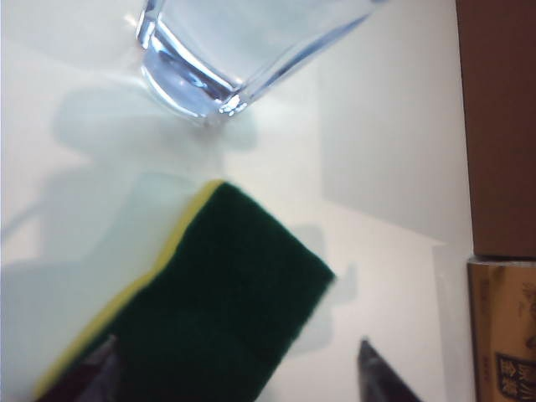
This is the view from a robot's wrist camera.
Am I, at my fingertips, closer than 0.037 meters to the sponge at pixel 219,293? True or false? false
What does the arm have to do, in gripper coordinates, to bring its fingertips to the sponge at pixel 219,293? left: 0.017 meters / down: 0.042 meters / forward: 0.067 meters
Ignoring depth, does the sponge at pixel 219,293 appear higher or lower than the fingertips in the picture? higher
